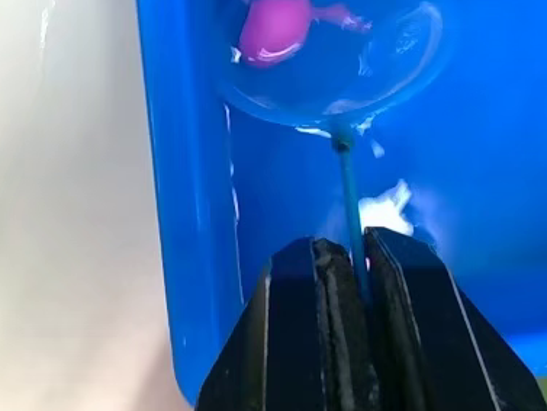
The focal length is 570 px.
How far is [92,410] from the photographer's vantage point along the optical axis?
195 millimetres

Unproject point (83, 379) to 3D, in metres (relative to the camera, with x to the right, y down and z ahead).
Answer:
(-0.064, 0.059, 0.196)

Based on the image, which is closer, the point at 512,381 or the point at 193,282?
the point at 512,381

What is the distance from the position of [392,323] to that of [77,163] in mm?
157

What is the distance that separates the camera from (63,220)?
200mm

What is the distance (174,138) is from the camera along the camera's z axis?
11.6 centimetres

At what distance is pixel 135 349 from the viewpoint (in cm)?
19.6

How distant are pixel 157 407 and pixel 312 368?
148mm

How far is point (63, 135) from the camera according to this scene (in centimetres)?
20.2

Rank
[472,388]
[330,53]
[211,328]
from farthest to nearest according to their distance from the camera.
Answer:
[330,53] → [211,328] → [472,388]

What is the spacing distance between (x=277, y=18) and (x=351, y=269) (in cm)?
10.4

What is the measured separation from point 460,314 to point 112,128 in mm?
160

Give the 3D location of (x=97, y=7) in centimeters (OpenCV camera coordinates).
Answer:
(-6.2, -7.0, 20.2)

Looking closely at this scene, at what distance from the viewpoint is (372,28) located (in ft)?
0.549

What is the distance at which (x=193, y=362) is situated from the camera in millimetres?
111

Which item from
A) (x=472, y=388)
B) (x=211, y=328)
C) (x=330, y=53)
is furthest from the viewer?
(x=330, y=53)

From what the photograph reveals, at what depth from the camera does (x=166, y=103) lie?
4.59 inches

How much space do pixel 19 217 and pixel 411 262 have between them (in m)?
0.163

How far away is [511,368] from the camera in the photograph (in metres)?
0.062

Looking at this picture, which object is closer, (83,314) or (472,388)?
(472,388)

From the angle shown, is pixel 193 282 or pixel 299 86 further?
pixel 299 86

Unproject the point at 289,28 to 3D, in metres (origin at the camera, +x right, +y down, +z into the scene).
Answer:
(0.005, -0.051, 0.164)

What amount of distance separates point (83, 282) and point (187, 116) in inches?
4.10
